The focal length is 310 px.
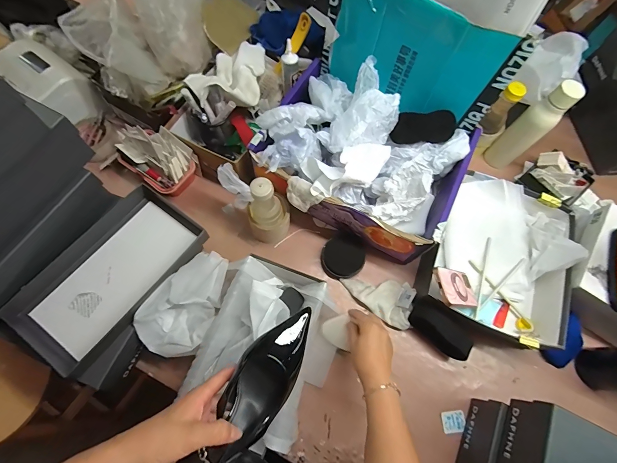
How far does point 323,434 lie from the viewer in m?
0.566

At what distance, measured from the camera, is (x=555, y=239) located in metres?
0.616

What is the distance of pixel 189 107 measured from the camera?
0.697 m

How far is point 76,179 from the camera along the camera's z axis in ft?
1.762

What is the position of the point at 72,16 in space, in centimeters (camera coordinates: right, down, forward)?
(-46.8, -42.6, 61.7)

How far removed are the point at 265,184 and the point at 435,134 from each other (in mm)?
375

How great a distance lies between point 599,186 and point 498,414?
78.0 centimetres

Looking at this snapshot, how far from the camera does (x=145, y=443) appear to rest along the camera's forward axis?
310mm

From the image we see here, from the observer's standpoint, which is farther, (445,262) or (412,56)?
(445,262)

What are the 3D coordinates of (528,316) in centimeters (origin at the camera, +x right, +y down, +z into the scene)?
(46.3, 17.9, 65.3)

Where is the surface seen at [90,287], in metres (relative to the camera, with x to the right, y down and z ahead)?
(-0.384, 0.099, 0.547)

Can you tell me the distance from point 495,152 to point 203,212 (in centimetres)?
73.2

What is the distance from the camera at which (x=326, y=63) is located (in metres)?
0.709

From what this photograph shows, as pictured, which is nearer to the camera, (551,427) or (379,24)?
(551,427)

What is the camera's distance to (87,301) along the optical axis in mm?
539

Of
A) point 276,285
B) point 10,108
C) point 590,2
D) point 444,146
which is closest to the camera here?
point 10,108

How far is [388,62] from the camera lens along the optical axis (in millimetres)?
615

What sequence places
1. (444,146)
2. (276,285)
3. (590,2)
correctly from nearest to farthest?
(276,285), (444,146), (590,2)

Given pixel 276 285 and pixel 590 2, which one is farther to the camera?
pixel 590 2

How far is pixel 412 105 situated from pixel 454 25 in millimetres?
164

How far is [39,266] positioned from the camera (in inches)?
20.77

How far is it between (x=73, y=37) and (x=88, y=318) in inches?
21.67

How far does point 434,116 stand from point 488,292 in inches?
15.21
